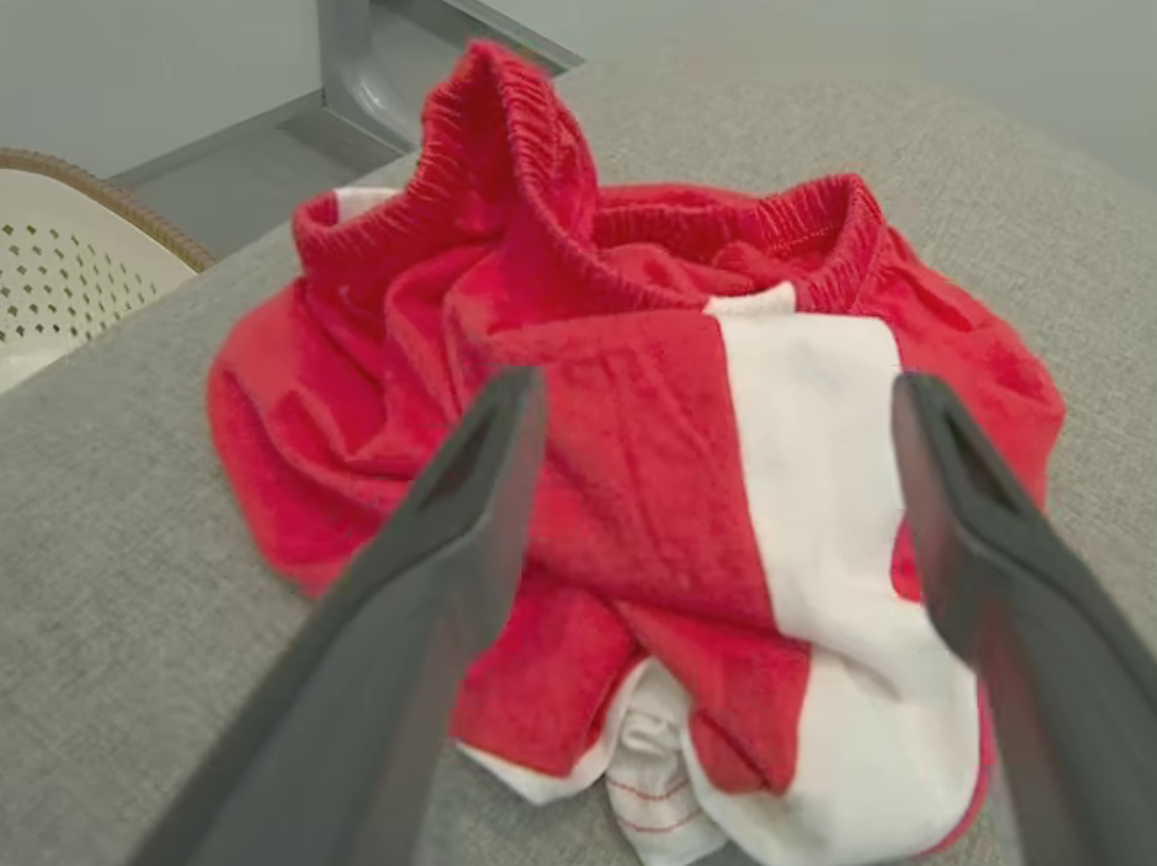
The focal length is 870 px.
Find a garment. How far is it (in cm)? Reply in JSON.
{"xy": [720, 671], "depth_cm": 14.8}
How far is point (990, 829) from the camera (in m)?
0.178
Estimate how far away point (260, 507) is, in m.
0.182
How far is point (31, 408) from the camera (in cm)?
20.7
